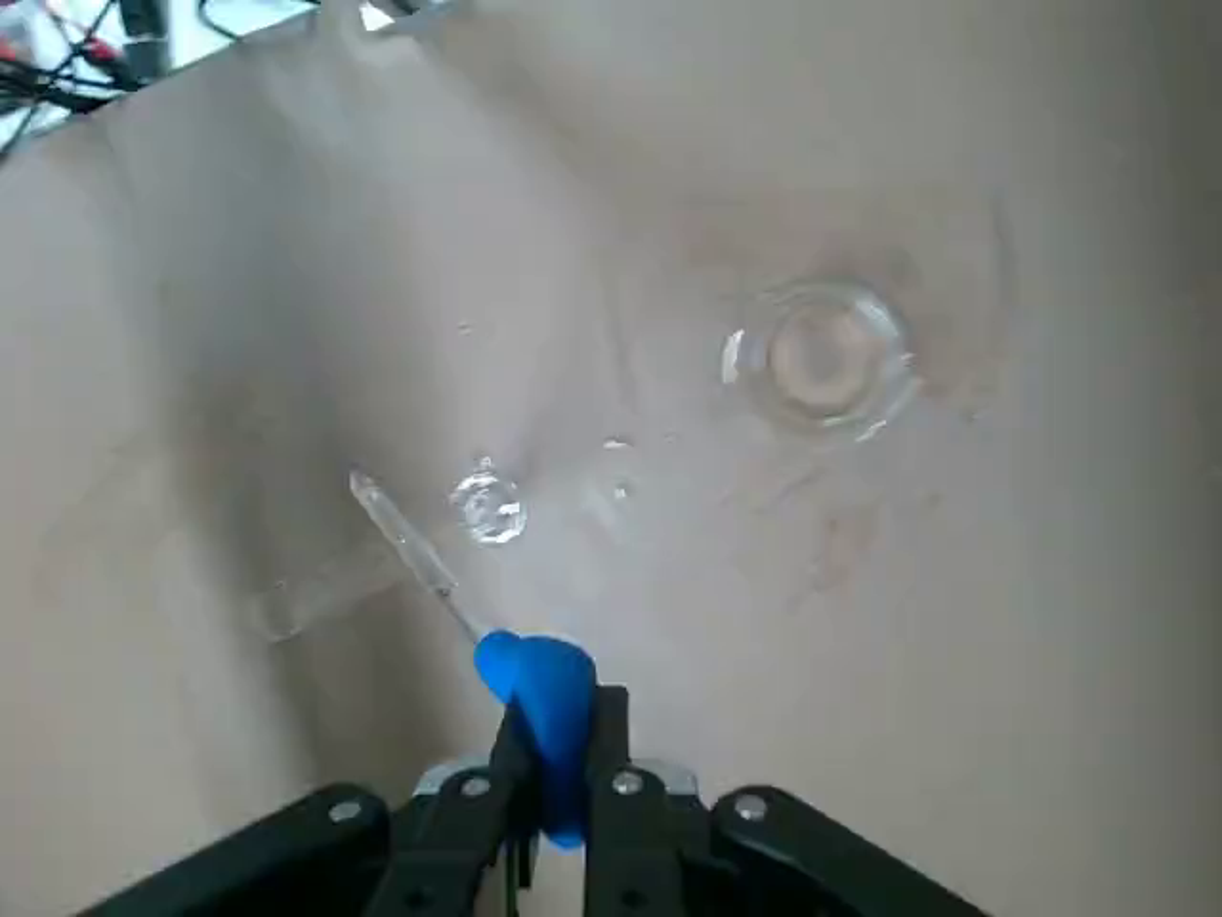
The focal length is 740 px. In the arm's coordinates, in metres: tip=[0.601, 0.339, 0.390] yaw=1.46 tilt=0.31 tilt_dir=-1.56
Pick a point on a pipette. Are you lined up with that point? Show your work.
Pipette: pixel (501, 640)
Where the gripper would land: (770, 458)
Gap right in the picture ≈ -0.012 m
Gap up in the picture ≈ 0.019 m, after correcting for the viewing angle (in raw pixels, the point is below the landing spot)
Picture right, in the arm's axes = (cos(yaw), sin(yaw)) = (cos(1.46), sin(1.46)) = (0.111, 0.994)
Picture up, in the arm's axes = (-sin(yaw), cos(yaw)) = (-0.994, 0.111)
Move = gap right · picture right + gap up · picture up = -0.012 · (0.111, 0.994) + 0.019 · (-0.994, 0.111) = (-0.020, -0.010) m
New position = tip + move = (0.601, 0.339) + (-0.020, -0.010) = (0.581, 0.329) m
Length of the move = √((-0.020)² + (-0.010)²) = 0.022 m
Lined up (within 0.02 m)? 0.022 ≥ 0.02, so no
